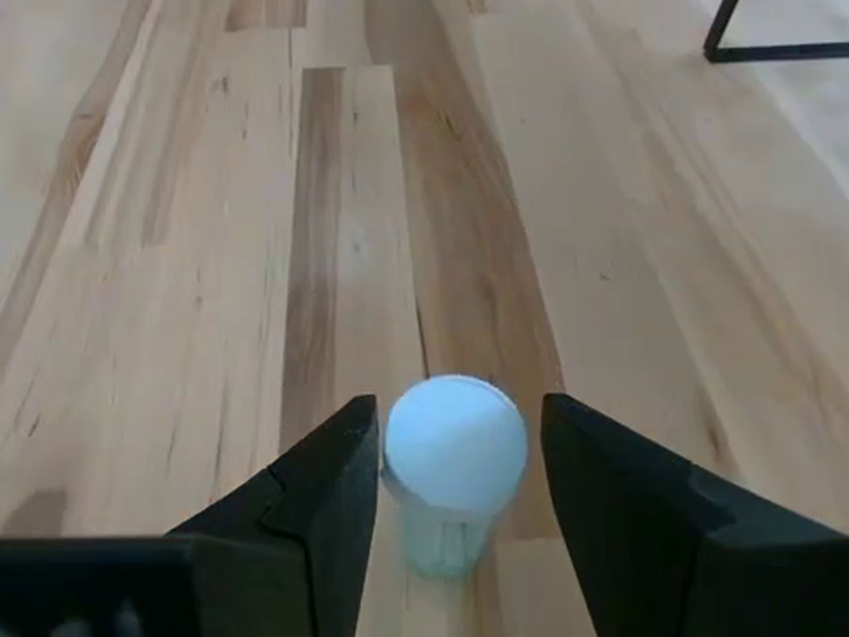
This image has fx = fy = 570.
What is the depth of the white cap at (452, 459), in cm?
10.4
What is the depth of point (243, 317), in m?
0.190
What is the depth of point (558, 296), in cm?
19.6
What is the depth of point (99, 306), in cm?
19.3
